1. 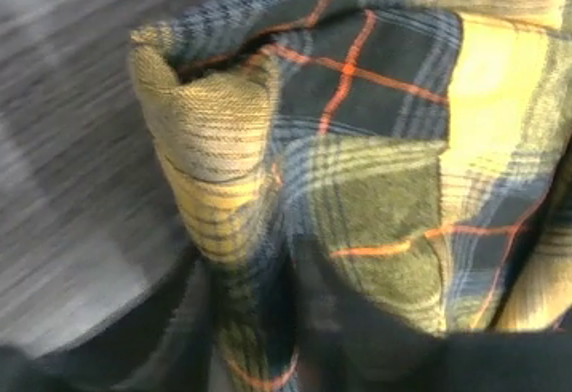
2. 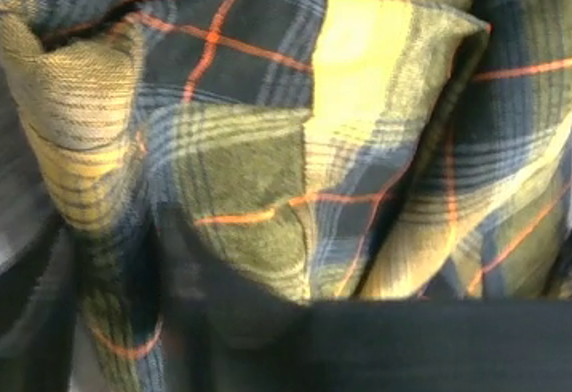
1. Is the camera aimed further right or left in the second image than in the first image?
right
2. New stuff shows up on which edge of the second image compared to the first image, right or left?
right
